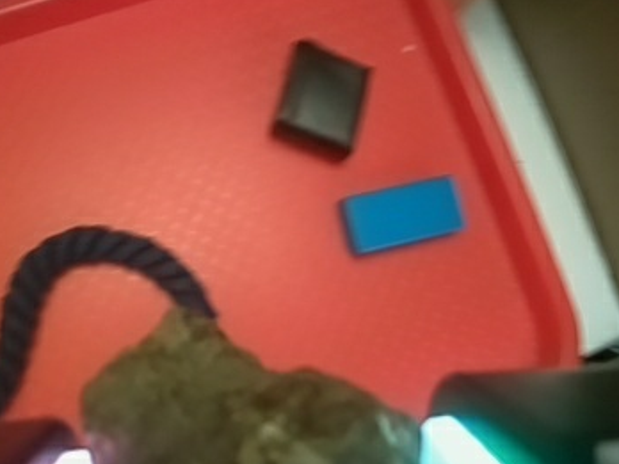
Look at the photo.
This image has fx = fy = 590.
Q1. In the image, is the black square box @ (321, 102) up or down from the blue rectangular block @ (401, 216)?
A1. Up.

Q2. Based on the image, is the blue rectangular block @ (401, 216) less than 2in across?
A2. Yes.

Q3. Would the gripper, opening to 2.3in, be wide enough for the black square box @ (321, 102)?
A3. Yes.

